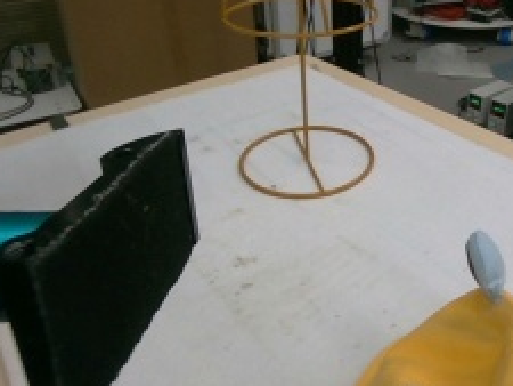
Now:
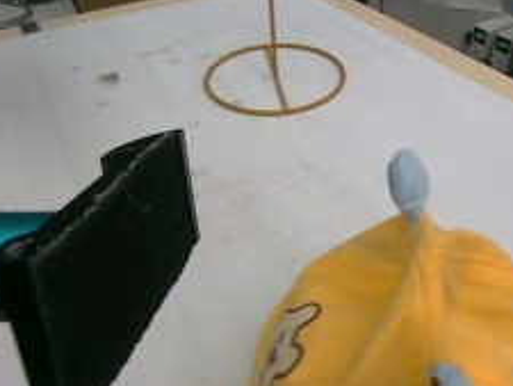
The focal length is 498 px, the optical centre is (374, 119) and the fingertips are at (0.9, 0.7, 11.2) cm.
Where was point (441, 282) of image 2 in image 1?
out of view
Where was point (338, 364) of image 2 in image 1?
out of view
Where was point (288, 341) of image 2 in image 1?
out of view
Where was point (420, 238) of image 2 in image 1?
out of view
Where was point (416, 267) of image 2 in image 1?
out of view
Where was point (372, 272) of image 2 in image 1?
[460, 352]
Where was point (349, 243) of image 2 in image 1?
[428, 324]
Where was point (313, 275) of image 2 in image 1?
[399, 358]
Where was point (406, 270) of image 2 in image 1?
[509, 348]
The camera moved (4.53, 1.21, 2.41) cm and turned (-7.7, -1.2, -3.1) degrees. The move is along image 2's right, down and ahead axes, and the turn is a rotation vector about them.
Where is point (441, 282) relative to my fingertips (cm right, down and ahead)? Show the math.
In image 1: out of view, so can't triangulate
Estimated depth ≈ 19.4 cm
Right of the camera = (x - centre x) × depth / focal length = (441 - 374) × 19.4 / 498 = 2.6 cm
Down from the camera = (y - centre y) × depth / focal length = (282 - 119) × 19.4 / 498 = 6.3 cm
Offset = (right, down, depth) - fingertips = (2.6, 6.3, 19.4) - (0.9, 0.7, 11.2) = (1.7, 5.6, 8.2) cm
Between the fingers? no
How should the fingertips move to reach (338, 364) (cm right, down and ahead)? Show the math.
In image 1: out of view, so can't triangulate
Estimated depth ≈ 19.2 cm
Right of the camera = (x - centre x) × depth / focal length = (338 - 374) × 19.2 / 498 = -1.4 cm
Down from the camera = (y - centre y) × depth / focal length = (364 - 119) × 19.2 / 498 = 9.4 cm
Offset = (right, down, depth) - fingertips = (-1.4, 9.4, 19.2) - (0.9, 0.7, 11.2) = (-2.3, 8.7, 8.0) cm
Between the fingers? no
